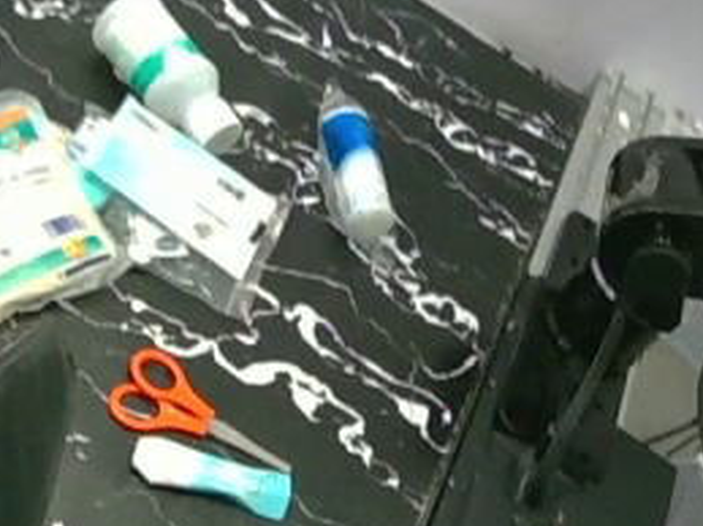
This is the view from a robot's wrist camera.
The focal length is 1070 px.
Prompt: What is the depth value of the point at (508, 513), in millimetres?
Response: Depth: 555 mm.

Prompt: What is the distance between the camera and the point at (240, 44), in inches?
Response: Looks like 27.0 in.

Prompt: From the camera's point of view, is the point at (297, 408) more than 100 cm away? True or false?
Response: false

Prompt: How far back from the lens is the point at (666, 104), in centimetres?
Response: The camera is 84.5 cm from the point at (666, 104).

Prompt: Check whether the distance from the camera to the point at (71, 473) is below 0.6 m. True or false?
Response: true

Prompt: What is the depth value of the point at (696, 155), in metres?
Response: It's about 0.552 m away.

